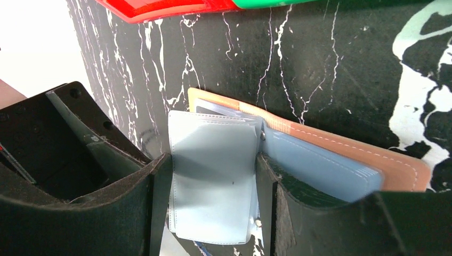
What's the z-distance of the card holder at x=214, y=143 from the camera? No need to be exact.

In this image, the depth of the card holder at x=214, y=143 is roughly 14 centimetres.

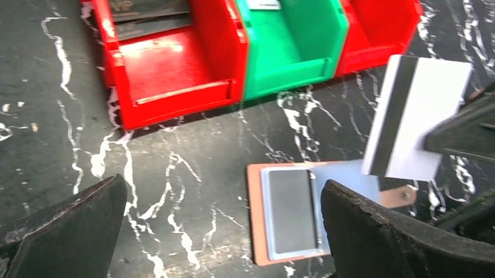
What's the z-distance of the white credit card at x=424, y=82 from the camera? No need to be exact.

In this image, the depth of the white credit card at x=424, y=82 is roughly 21 centimetres.

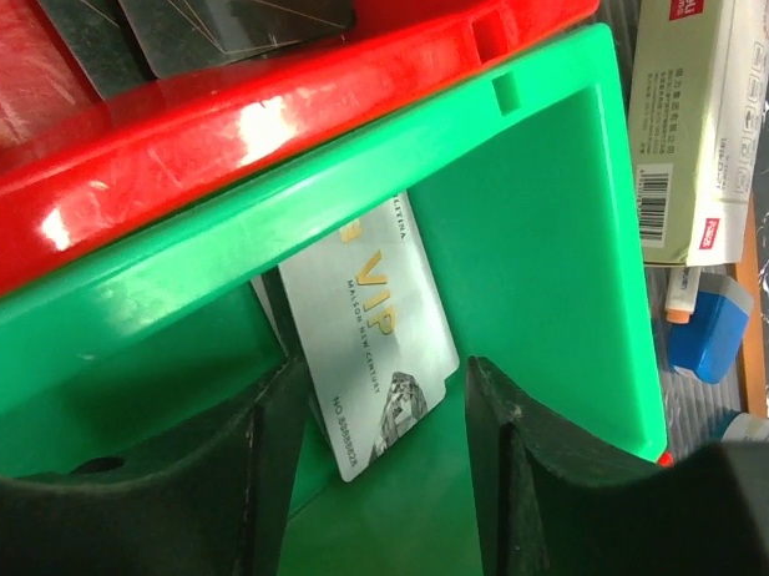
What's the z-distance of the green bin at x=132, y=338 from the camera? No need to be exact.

In this image, the depth of the green bin is roughly 6 centimetres.

